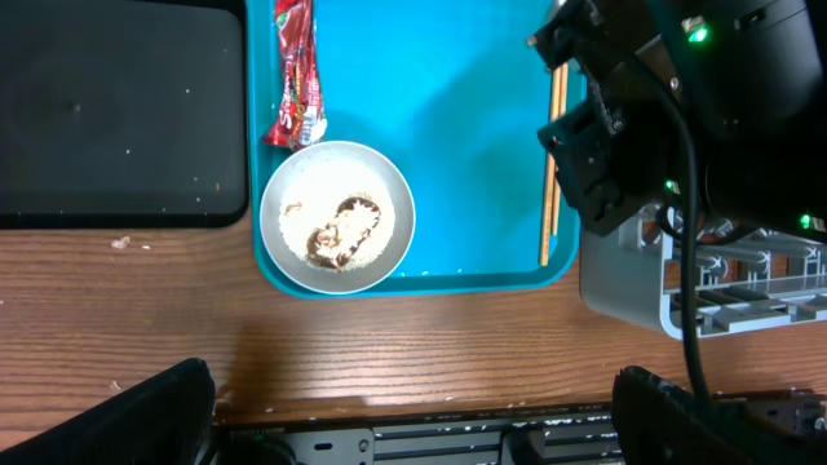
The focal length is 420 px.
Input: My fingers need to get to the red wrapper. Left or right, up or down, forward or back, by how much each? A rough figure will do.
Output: Left by 3in, then up by 0in, then forward by 10in.
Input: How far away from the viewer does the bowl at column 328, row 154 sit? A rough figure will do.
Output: 13in.
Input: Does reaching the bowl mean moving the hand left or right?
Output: Left.
